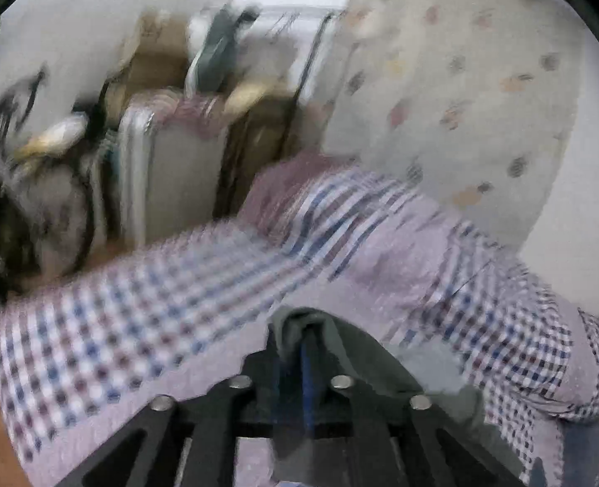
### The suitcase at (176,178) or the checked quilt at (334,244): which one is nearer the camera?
checked quilt

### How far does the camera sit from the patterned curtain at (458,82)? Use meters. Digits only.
0.789

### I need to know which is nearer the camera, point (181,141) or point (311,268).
point (311,268)

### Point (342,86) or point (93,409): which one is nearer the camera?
point (93,409)

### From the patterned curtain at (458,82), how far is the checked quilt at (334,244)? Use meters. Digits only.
0.950

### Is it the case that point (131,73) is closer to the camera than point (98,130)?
yes

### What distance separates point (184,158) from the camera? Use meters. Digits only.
0.962

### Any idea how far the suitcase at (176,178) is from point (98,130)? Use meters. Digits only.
0.617

